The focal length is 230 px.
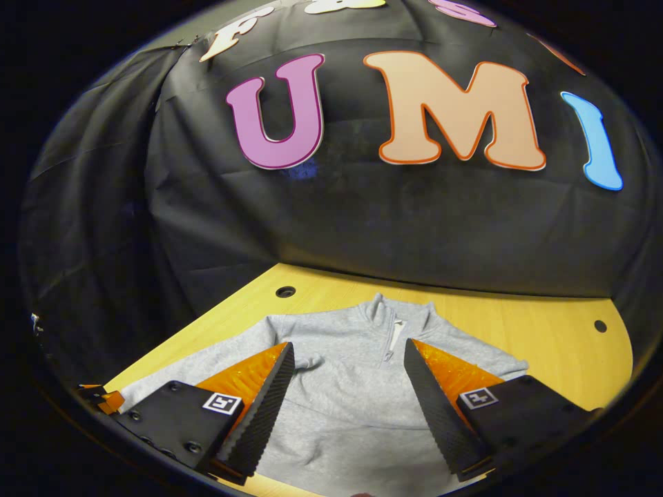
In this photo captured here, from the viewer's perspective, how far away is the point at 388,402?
0.221 meters

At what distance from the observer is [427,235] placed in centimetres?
45.7

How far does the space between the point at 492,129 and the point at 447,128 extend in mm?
100

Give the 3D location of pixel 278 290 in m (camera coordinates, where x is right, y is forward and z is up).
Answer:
(-0.149, 0.596, -0.131)

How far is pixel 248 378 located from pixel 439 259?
476 millimetres

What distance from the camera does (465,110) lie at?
29.6 centimetres

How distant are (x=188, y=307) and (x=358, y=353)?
823 mm

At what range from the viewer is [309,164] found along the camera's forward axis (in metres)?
0.483

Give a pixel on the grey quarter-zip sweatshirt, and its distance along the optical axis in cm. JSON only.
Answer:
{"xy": [354, 387], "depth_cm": 25.6}

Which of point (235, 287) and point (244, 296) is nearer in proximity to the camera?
point (244, 296)

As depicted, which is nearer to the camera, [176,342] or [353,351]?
[353,351]

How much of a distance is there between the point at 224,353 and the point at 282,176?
18.61 inches

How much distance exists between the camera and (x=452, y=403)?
0.061 m

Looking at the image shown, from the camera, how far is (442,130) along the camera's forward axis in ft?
1.115

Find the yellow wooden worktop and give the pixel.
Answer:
(548, 339)

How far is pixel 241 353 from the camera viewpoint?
1.142ft

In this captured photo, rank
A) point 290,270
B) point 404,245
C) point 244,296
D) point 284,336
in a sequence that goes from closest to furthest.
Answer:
point 284,336
point 404,245
point 244,296
point 290,270

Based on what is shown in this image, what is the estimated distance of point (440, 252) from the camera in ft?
1.499

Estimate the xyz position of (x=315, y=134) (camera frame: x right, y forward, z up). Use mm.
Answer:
(-41, 431, 288)
